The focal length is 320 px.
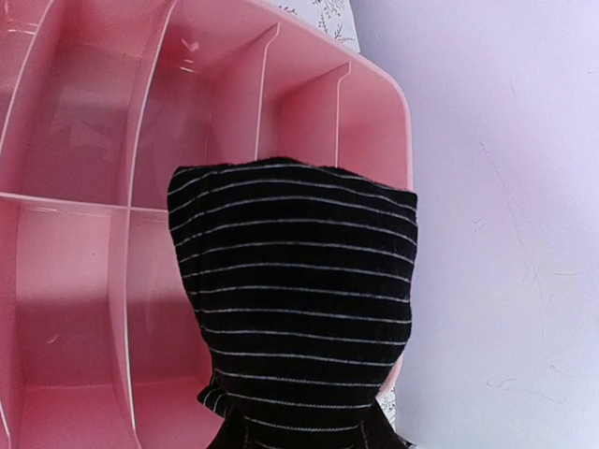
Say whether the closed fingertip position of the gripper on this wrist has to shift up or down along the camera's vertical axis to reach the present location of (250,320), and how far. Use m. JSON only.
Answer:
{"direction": "up", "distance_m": 0.032}

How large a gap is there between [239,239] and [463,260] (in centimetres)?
33.1

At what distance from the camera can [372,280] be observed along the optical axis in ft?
0.220

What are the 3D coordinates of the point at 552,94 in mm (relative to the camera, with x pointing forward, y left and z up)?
(228, -247, 126)

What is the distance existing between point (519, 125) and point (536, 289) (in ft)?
0.558

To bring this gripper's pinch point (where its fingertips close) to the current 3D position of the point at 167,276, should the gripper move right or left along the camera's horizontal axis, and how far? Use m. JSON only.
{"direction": "left", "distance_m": 0.085}

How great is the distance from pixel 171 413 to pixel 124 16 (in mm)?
225

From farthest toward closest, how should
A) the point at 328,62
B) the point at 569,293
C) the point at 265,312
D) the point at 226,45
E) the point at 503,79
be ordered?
the point at 503,79
the point at 569,293
the point at 328,62
the point at 226,45
the point at 265,312

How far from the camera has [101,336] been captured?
6.12 inches

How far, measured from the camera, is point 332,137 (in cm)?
20.0

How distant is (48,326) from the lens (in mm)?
135

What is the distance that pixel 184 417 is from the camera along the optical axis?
0.499 ft

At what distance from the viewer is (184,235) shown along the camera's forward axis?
0.078 meters

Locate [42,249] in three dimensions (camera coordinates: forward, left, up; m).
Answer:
(0.136, 0.142, -0.015)

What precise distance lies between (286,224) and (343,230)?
0.012 m

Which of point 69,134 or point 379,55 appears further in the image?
point 379,55

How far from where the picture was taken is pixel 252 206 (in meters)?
0.071

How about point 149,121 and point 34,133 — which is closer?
point 34,133

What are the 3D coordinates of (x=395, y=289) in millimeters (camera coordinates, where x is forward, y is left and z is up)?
(68, -21, -15)

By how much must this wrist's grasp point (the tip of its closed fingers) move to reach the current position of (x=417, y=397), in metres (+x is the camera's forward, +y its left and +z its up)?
(0.296, -0.165, -0.198)

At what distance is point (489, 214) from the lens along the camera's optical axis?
30.3 cm

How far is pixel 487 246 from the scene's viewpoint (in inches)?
12.17

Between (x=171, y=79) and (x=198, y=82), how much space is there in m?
0.020

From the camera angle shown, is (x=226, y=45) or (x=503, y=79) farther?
(x=503, y=79)

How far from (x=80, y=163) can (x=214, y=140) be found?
8.6cm

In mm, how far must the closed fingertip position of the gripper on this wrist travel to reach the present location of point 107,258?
136

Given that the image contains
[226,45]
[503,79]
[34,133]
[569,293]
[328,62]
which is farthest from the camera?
[503,79]
